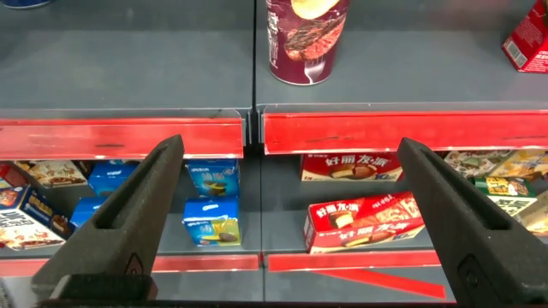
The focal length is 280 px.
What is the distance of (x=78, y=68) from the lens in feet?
0.986

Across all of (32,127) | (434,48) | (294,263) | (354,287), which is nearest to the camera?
(32,127)

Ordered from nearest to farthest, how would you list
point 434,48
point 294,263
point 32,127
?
point 32,127, point 434,48, point 294,263

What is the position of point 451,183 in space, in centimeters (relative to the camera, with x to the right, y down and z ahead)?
(6.3, 1.1, 9.8)

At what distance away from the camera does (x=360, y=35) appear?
13.30 inches

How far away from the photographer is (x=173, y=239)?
58.3 cm

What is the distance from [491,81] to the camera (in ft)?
0.945

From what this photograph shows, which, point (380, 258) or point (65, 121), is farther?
point (380, 258)

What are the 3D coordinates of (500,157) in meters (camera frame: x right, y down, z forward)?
(0.491, 0.009, 0.597)

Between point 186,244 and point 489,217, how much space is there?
575 millimetres

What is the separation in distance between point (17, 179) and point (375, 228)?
2.436 feet

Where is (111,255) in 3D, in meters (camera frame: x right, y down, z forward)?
(-0.039, 0.025, 0.069)

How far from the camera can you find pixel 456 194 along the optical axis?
93 millimetres

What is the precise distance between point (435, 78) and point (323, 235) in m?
0.329

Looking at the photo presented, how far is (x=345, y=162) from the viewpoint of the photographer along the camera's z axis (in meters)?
0.628

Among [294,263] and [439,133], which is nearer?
[439,133]

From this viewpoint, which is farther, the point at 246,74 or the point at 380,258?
the point at 380,258

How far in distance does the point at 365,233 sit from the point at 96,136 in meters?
0.466

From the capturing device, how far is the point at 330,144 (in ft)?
0.896

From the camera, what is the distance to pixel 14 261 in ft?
1.818

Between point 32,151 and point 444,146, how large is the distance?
400 mm

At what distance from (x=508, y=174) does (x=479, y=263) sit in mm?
750

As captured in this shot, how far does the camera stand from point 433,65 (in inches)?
11.95
